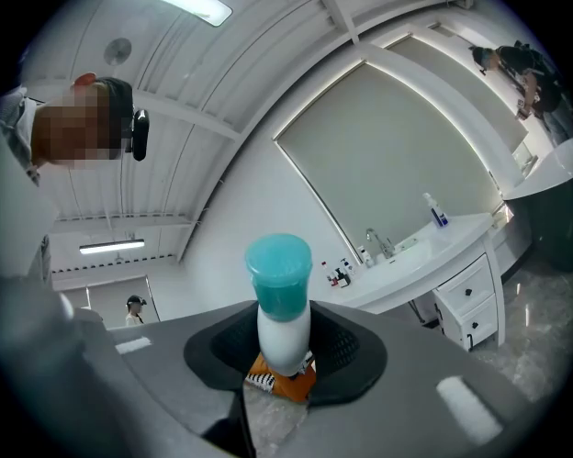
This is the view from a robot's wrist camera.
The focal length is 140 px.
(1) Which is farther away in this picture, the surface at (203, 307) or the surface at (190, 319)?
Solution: the surface at (203, 307)
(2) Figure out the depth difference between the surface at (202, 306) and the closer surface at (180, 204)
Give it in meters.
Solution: 0.71 meters
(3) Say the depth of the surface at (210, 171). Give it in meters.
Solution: 1.82 meters
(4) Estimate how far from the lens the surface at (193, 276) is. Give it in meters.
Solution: 2.82 meters
